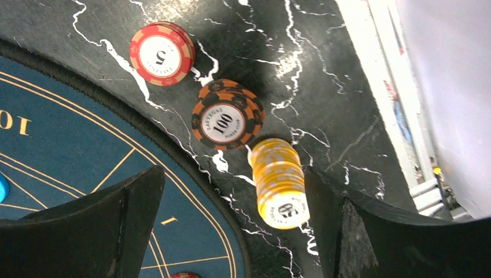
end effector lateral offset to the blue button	left 19.8 centimeters
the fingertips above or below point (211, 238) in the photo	above
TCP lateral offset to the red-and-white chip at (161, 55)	left 4.8 centimeters
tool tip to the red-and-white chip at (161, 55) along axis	7.0 centimeters
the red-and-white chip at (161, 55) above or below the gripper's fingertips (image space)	above
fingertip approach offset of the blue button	2.9 centimeters
